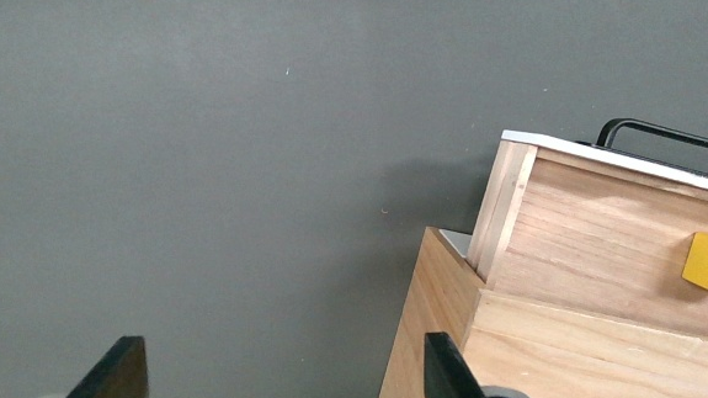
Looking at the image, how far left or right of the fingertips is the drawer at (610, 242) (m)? 0.299 right
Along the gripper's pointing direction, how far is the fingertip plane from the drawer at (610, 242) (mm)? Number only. 304
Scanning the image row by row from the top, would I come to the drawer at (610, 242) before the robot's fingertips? yes
